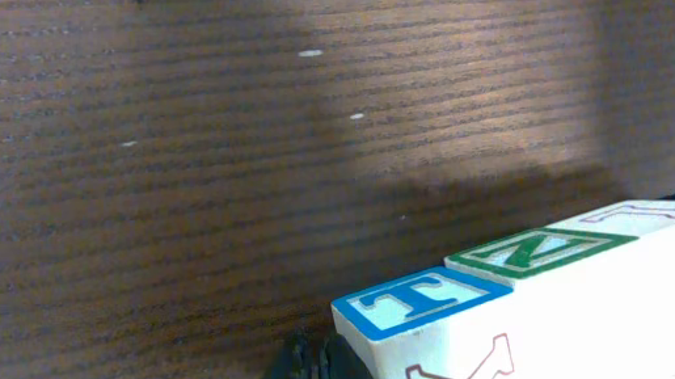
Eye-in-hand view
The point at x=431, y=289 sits 89 mm from the camera.
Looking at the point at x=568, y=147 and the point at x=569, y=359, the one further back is the point at x=568, y=147.
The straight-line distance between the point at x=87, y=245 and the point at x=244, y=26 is 57 mm.
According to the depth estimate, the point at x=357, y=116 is 101 mm from the camera.
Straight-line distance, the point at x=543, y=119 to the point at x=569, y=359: 63 mm.
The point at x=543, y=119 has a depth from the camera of 117 mm.
